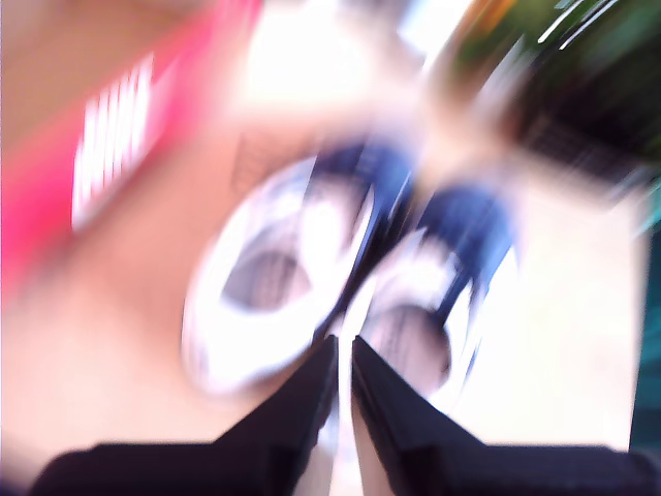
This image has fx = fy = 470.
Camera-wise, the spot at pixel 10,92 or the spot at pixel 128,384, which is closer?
The spot at pixel 128,384 is closer.

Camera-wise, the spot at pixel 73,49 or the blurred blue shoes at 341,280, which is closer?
The blurred blue shoes at 341,280 is closer.

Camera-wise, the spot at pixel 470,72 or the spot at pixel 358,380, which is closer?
The spot at pixel 358,380 is closer.

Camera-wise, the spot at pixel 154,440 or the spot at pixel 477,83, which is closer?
The spot at pixel 154,440 is closer.

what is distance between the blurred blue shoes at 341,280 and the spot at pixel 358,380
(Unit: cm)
Close to 18.8 centimetres.

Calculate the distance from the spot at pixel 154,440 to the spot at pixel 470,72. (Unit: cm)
About 45.6 centimetres.

